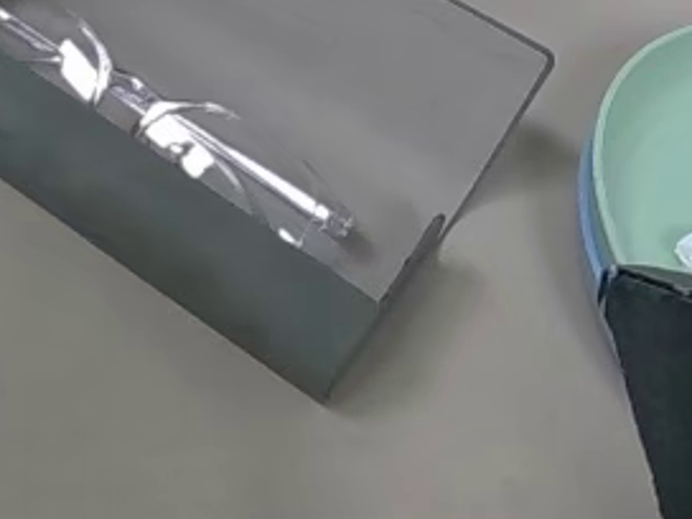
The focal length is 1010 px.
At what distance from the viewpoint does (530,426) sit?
0.236m

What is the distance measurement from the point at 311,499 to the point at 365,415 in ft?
0.076

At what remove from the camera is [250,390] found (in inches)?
8.69

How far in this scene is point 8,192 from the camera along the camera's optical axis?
0.757 feet

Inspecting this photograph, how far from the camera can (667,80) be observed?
30.3 cm

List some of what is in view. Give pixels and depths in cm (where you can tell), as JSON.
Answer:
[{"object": "clear glasses", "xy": [141, 110]}, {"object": "grey case", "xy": [220, 136], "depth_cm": 25.4}]

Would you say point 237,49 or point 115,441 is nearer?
point 115,441

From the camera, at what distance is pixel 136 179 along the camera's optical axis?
0.224 metres

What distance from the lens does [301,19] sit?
0.267 m

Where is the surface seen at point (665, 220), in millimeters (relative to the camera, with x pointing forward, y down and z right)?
(276, -11, 80)

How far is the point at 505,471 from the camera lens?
22.8 centimetres

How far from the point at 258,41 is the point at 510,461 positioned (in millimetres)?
125

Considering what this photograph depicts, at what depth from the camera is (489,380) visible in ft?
0.786

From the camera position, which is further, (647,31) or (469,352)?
(647,31)

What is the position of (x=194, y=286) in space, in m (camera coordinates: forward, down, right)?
(0.224, 0.006, -0.034)

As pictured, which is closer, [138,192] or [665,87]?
[138,192]

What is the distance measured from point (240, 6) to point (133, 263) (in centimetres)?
8.4

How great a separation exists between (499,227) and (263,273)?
0.071 meters
